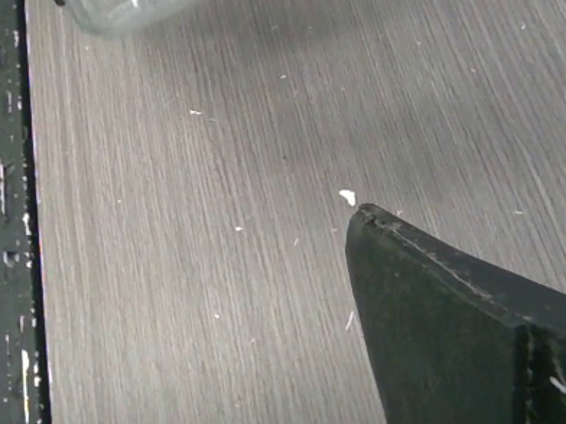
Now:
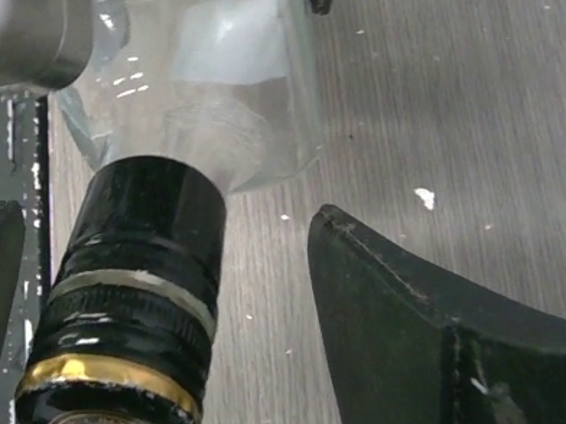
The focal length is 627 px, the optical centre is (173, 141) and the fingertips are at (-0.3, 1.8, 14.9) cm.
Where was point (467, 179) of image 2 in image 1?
[378, 177]
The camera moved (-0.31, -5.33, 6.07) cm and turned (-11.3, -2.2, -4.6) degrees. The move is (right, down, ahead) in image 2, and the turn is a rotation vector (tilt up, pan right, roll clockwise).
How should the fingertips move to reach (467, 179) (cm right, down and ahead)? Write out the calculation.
Match in image 1: (378, 177)
Lens distortion: small
Corrected for the turn = (378, 177) rotated by (11.3, 2.2, 4.6) degrees = (408, 70)
Disparity in y = 70 - 179 = -109 px
Pixels from centre = 70 - 141 = -71 px
Depth = (focal length * move down - pixels from centre * move ahead) / disparity = (627 * (-5.33) - (-71) * 6.07) / (-109) = (-3341.91 - (-430.97)) / (-109) = -2910.94 / (-109) = 26.7 cm
Right of the camera = (x - centre x) * depth / focal length = (467 - 173) * 26.7 / 627 = 12.5 cm
Down from the camera = (y - centre y) * depth / focal length = (179 - 141) * 26.7 / 627 = 1.6 cm
From the fingertips = (right, down, depth) - fingertips = (12.5, 1.6, 26.7) - (-0.3, 1.8, 14.9) = (12.8, -0.2, 11.8) cm
Between the fingers? no
